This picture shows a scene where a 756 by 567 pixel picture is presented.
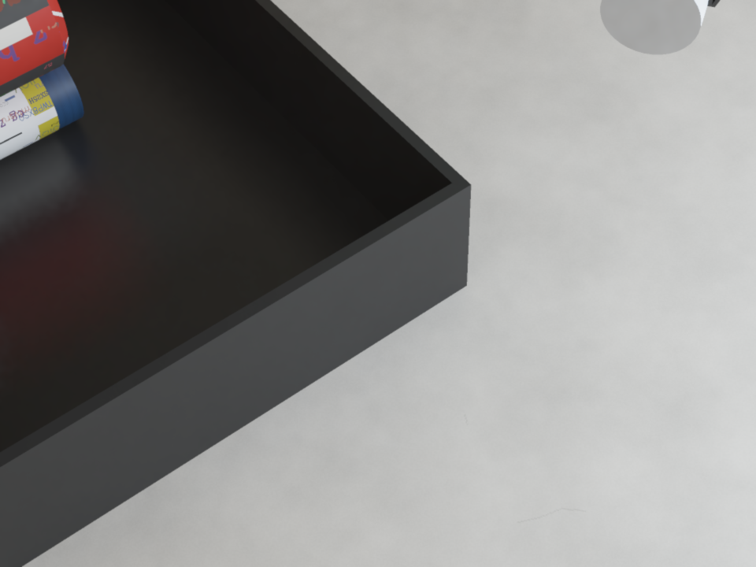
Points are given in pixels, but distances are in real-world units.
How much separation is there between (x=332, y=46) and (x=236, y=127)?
0.273ft

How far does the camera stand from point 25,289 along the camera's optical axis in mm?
714

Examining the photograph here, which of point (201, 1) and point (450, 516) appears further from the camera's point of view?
point (201, 1)

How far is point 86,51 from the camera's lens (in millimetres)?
819

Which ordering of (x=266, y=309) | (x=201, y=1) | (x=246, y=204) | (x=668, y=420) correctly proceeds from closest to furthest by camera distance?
(x=266, y=309) < (x=668, y=420) < (x=246, y=204) < (x=201, y=1)

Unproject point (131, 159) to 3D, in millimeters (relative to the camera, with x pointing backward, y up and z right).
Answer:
(-766, 66, -132)

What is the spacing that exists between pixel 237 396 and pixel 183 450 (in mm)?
34

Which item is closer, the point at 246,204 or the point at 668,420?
the point at 668,420

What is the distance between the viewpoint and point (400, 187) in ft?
2.31

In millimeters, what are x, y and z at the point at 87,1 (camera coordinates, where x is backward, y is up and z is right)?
(-845, 166, -171)

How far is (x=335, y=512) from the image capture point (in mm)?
637

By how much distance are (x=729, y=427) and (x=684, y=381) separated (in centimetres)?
3.1

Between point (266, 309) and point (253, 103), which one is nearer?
point (266, 309)

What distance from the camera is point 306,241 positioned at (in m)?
0.73

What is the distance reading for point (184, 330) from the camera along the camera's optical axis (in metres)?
0.70

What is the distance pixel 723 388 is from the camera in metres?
0.67

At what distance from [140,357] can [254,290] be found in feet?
0.22

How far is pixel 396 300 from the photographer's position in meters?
0.68

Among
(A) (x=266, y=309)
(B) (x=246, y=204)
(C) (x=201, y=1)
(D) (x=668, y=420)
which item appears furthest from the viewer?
(C) (x=201, y=1)

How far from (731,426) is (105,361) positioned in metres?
0.29

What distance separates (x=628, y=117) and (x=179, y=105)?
0.25m

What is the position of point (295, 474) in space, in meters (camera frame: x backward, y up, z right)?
(-0.649, -0.086, -0.037)

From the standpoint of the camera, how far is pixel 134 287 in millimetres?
713
